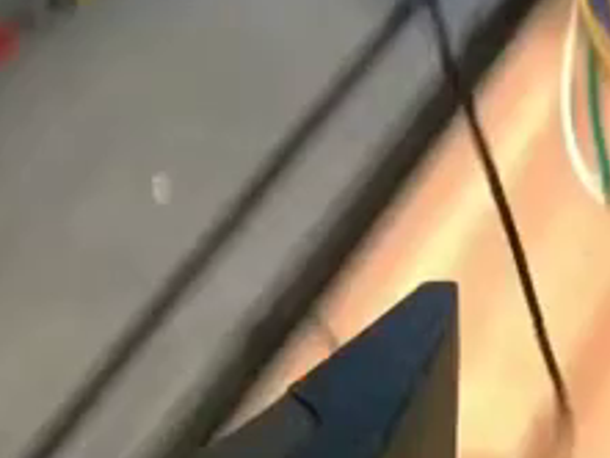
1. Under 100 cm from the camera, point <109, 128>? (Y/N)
N
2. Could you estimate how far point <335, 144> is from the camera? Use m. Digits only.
1.889
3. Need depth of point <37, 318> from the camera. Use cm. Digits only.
200.2
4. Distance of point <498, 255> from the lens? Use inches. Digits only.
17.0
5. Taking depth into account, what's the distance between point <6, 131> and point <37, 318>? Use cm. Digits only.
81.4
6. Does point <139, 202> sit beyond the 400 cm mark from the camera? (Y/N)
N
